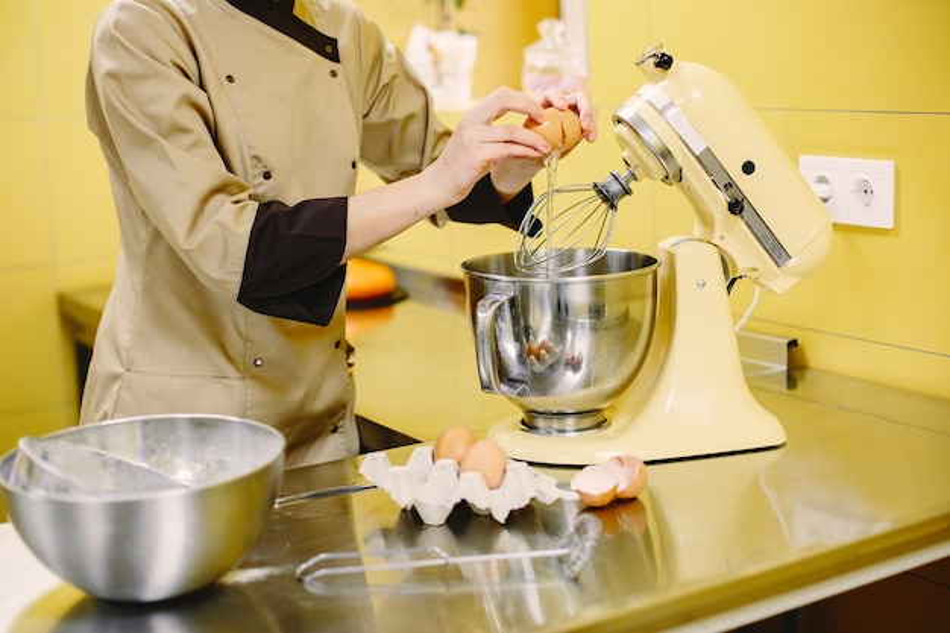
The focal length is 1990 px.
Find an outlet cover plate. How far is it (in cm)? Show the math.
Pixel: (852, 188)
Edge pixels: (799, 160), (893, 210)
Apparent size = sqrt((893 - 799)^2 + (210 - 160)^2) = 106 px
Real size: about 13.1 cm
Depth = focal length * real size / apparent size = 1990 * 13.1 / 106 = 245.9 cm
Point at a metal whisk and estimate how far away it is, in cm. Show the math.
Pixel: (436, 557)
Edge pixels: (296, 570), (600, 536)
Apparent size = sqrt((600 - 296)^2 + (570 - 536)^2) = 306 px
Real size: about 29.5 cm
Depth = focal length * real size / apparent size = 1990 * 29.5 / 306 = 191.8 cm
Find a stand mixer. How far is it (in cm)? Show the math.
Pixel: (688, 289)
Edge pixels: (557, 462), (754, 113)
Apparent size = sqrt((754 - 557)^2 + (462 - 113)^2) = 401 px
Real size: about 44.4 cm
Depth = focal length * real size / apparent size = 1990 * 44.4 / 401 = 220.3 cm
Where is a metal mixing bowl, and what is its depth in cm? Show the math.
Pixel: (562, 334)
Edge pixels: (477, 351), (656, 313)
Apparent size = sqrt((656 - 477)^2 + (351 - 313)^2) = 183 px
Real size: about 19.7 cm
Depth = focal length * real size / apparent size = 1990 * 19.7 / 183 = 214.2 cm
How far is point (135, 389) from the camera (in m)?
2.390
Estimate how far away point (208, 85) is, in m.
2.268
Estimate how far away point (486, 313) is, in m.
2.118
